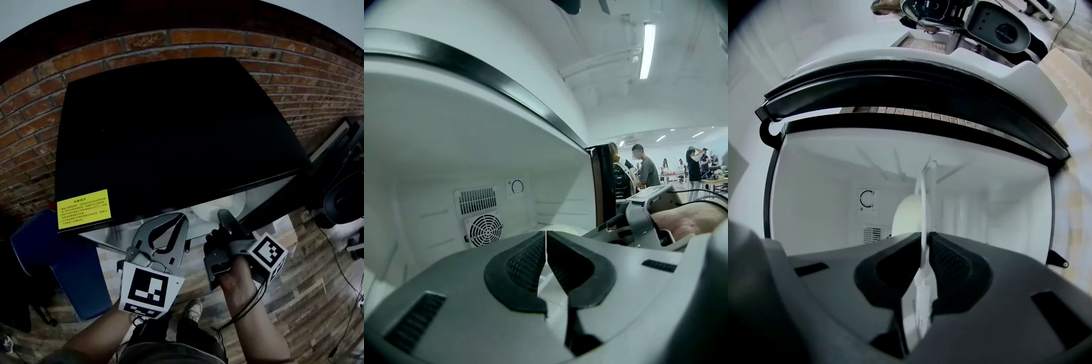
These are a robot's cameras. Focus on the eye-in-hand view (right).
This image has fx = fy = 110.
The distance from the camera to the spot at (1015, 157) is 0.101 m.
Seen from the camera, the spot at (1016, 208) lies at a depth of 0.179 m.
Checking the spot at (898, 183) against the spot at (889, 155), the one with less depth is the spot at (889, 155).
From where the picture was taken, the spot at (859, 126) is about 0.093 m away.
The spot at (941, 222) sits 0.270 m from the camera.
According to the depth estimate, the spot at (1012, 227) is 0.182 m from the camera.
